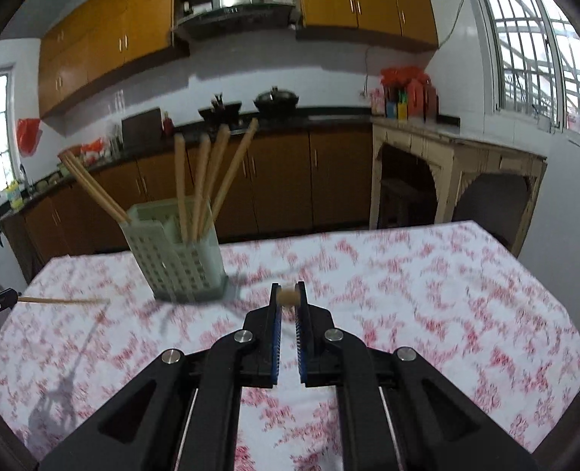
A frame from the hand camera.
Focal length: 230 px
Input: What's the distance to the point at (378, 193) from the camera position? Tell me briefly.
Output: 1.43 meters, roughly.
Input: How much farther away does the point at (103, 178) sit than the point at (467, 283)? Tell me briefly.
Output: The point at (103, 178) sits 0.96 meters further back.
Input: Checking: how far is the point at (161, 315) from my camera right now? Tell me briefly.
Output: Roughly 0.30 meters from the viewpoint.
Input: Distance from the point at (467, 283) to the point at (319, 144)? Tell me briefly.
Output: Straight line: 1.22 meters.
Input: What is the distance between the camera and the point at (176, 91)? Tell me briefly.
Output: Estimated at 1.52 meters.
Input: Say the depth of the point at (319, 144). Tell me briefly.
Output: Roughly 1.35 meters.
